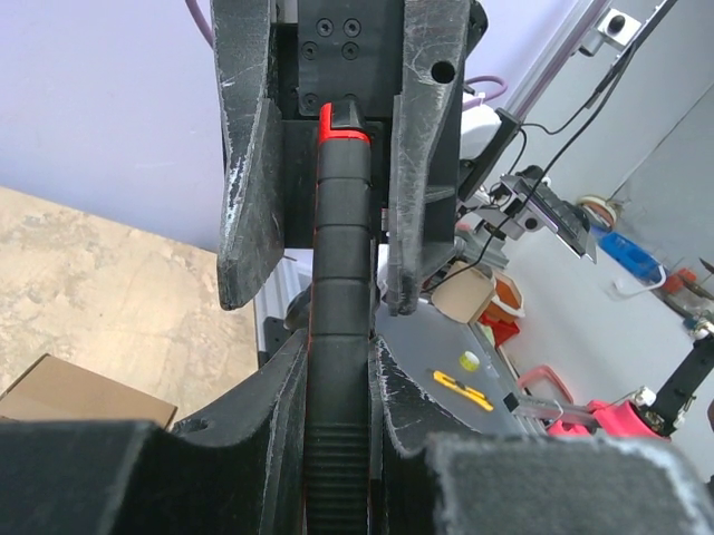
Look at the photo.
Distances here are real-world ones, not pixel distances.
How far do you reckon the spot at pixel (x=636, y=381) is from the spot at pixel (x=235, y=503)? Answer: Approximately 253.8 cm.
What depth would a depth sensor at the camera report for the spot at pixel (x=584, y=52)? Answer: Approximately 72.7 cm.
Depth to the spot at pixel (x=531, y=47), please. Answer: Approximately 71.2 cm.
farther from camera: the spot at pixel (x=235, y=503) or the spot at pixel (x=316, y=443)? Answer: The spot at pixel (x=316, y=443).
